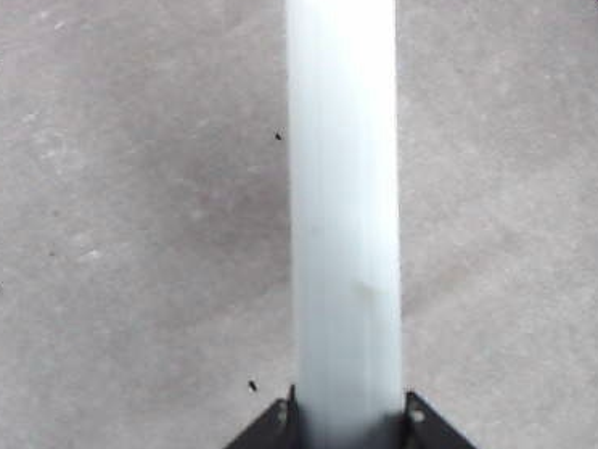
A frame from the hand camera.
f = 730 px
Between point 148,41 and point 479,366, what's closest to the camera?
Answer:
point 479,366
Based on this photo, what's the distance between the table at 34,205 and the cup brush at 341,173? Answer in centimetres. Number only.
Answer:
26.6
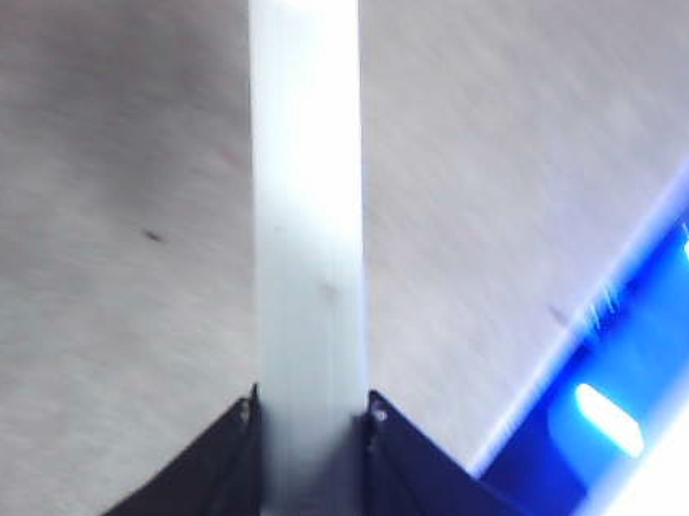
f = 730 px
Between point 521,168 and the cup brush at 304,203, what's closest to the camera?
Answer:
cup brush at 304,203
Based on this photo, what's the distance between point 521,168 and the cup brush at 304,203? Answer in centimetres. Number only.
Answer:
17.9
